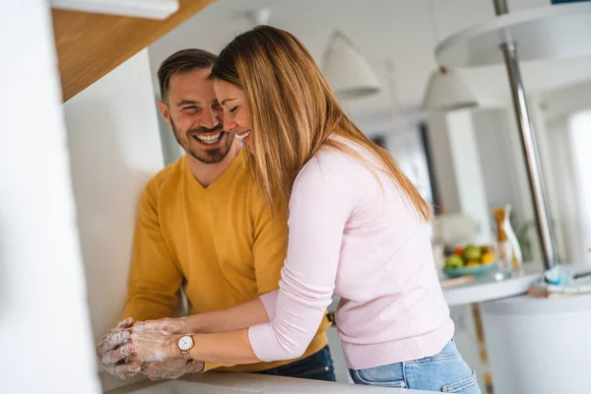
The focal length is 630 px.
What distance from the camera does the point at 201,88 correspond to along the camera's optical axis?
1.42 m

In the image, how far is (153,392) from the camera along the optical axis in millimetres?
1299

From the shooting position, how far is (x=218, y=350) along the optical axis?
43.1 inches

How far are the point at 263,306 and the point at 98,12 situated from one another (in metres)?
0.72

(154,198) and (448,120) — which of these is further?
(448,120)

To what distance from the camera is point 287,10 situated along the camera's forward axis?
13.3 ft

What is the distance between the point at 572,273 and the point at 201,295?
4.46ft

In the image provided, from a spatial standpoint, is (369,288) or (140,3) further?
(369,288)

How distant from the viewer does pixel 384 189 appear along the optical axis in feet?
3.61

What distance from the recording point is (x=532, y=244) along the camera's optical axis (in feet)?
27.8

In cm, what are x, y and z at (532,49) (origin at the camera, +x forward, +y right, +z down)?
(220, 83, -51)

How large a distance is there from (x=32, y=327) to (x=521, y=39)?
6.08ft

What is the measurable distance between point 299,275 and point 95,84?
752 millimetres

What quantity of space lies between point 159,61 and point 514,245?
1583 mm

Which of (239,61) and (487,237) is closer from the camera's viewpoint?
(239,61)

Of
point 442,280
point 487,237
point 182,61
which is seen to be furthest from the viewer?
point 487,237

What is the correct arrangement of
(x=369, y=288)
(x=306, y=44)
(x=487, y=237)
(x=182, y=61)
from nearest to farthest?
(x=369, y=288) < (x=182, y=61) < (x=306, y=44) < (x=487, y=237)

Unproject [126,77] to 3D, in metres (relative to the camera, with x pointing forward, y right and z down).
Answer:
(1.52, -0.41, -0.29)

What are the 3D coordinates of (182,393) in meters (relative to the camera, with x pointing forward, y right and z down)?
(1.30, -0.23, 0.40)

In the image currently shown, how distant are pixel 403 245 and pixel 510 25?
3.26ft

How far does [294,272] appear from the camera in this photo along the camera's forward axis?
1.04 metres

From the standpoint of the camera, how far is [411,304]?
111cm

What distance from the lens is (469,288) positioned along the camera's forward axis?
79.0 inches
